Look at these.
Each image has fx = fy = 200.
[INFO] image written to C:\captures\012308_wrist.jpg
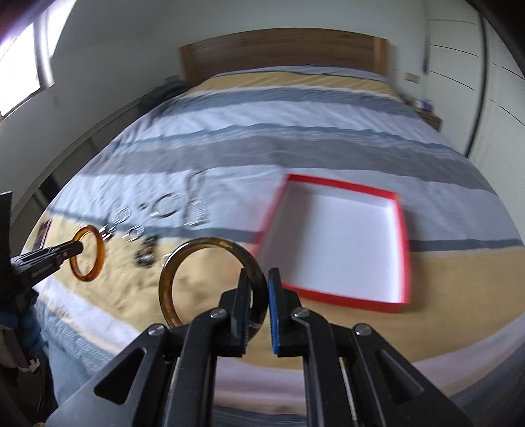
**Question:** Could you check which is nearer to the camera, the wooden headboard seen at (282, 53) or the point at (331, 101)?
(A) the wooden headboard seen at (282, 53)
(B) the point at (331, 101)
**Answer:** B

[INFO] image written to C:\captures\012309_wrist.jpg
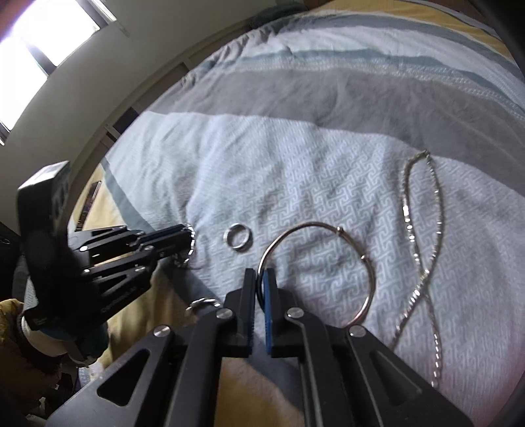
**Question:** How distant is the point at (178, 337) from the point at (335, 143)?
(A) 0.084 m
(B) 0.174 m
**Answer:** B

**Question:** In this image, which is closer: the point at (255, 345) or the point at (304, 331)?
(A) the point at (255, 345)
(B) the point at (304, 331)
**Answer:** B

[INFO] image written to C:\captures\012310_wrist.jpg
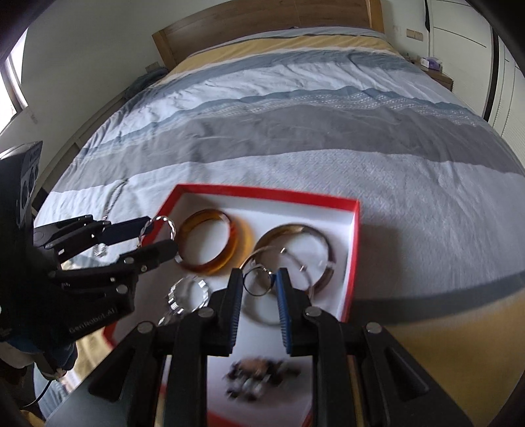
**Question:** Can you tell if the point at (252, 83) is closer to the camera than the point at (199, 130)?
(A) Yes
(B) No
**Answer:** B

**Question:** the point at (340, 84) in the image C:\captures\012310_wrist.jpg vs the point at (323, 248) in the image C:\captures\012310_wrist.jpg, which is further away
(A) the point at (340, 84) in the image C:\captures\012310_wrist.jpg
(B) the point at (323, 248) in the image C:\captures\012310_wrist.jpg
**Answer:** A

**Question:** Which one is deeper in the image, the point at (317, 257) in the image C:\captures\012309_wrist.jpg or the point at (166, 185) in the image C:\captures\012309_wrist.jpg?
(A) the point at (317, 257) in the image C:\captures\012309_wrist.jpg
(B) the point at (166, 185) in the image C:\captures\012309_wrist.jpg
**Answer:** B

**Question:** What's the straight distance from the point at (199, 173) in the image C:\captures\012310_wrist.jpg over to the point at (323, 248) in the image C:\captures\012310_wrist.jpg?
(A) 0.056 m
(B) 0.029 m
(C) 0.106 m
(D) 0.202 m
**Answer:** D

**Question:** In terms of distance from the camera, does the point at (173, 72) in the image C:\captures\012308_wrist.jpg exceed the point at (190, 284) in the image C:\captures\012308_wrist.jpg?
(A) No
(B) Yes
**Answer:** B

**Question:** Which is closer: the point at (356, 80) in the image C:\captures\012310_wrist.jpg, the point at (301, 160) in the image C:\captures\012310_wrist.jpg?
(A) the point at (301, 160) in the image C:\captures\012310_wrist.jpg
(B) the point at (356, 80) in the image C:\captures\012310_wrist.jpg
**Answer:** A

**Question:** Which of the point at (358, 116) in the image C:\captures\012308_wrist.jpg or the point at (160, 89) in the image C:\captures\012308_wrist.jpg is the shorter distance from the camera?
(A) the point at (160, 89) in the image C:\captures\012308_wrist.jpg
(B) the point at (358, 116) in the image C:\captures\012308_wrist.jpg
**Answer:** B

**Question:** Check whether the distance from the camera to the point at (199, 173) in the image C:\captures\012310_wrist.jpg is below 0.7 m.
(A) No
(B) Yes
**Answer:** B

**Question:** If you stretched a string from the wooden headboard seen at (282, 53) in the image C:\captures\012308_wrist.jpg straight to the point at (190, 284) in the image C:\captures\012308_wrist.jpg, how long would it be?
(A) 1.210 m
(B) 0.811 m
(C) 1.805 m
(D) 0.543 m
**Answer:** C

